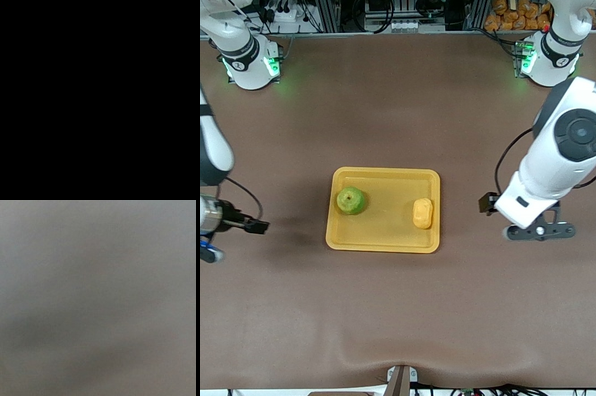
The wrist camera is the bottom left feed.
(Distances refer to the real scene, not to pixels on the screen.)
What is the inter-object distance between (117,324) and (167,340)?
0.155 ft

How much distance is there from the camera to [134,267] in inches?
11.37

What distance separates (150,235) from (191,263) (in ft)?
0.133

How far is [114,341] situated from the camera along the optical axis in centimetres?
31.3

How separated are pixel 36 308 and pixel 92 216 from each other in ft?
0.313

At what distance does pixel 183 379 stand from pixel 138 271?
0.111 metres

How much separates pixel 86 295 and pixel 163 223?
0.087 metres

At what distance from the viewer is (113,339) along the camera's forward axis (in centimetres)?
31.2

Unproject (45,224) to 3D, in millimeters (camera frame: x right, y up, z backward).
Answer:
(-43, 59, -286)

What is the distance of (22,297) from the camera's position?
0.309 metres

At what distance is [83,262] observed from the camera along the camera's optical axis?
29.2 centimetres

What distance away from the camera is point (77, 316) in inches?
12.16

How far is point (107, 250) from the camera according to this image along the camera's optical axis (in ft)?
0.941

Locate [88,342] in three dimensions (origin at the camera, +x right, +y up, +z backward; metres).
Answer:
(-0.009, -0.041, -0.316)

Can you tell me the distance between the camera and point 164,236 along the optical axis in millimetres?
278

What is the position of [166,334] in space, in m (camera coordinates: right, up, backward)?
(0.060, -0.033, -0.305)

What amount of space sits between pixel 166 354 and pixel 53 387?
115 mm

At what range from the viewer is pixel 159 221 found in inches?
10.82
